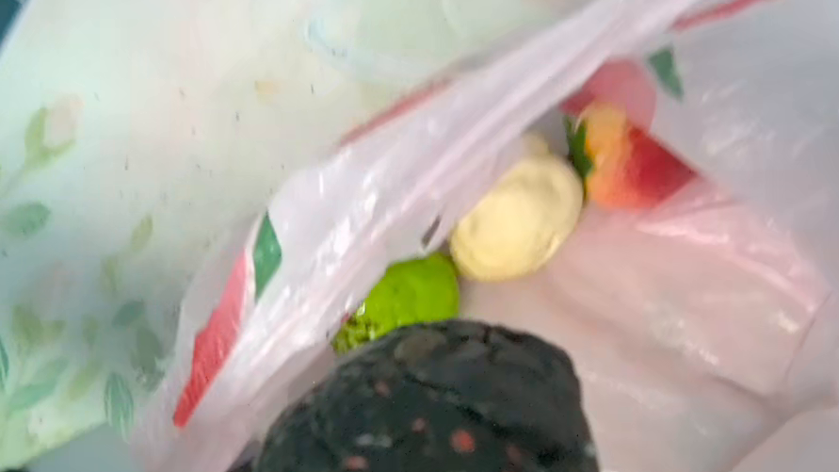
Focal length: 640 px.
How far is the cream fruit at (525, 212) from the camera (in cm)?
31.4
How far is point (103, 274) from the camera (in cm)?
46.3
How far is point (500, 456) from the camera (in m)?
0.072
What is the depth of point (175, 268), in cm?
44.3
